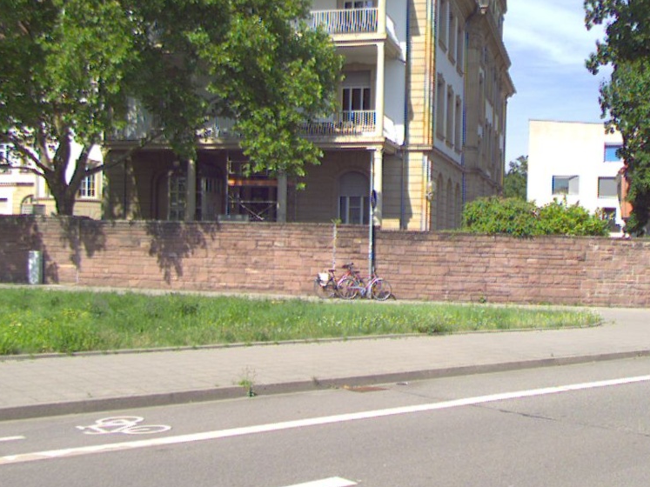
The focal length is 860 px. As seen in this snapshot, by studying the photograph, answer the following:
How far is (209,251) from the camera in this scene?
2872 centimetres

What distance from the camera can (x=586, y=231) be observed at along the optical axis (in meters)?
28.2

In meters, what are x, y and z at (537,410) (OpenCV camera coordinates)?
(2.28, 1.72, 9.16)

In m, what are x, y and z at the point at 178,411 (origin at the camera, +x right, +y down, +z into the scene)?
(-1.50, 1.67, 8.91)

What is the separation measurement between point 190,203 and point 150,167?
16.2 feet

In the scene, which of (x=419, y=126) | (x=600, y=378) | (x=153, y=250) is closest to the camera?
(x=600, y=378)

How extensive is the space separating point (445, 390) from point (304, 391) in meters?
1.76

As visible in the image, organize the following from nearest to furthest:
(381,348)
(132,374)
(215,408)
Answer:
(215,408) → (132,374) → (381,348)

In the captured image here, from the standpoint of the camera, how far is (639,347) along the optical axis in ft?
50.3

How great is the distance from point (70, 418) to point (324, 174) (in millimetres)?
33105

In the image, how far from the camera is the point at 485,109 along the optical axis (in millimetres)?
54363

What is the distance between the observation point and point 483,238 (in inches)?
1082

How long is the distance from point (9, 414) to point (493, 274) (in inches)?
824

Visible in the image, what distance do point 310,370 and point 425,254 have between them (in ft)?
54.7

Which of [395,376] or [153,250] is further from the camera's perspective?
[153,250]

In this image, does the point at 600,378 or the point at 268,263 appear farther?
the point at 268,263

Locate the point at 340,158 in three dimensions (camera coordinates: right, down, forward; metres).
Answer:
(0.77, -3.85, 40.85)

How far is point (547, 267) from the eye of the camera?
27.6 meters

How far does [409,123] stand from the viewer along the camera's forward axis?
3991 cm

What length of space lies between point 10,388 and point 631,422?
21.2 feet

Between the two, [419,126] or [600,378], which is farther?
[419,126]

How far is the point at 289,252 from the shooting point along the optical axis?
28063mm

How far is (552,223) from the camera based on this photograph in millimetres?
27885
